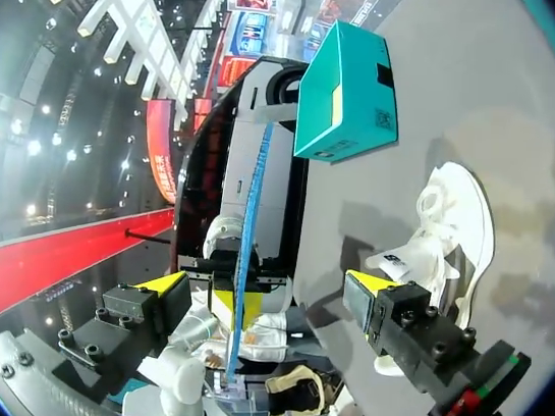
Q1. The point at (332, 185) from the point at (129, 65), distance, in meters? Return JSON.
A1. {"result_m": 6.21}

Q2. Guess how far the point at (129, 65) is from the lens. Measure in meters. Return JSON.
A2. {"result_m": 3.75}

Q3. How far does the point at (268, 249) lie from the point of view of this shot, in meters? Return JSON.
A3. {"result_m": 2.71}

Q4. Work out which of the shoe at (446, 228) and the point at (140, 145) is closer to the camera. Return JSON.
A4. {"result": "shoe at (446, 228)"}

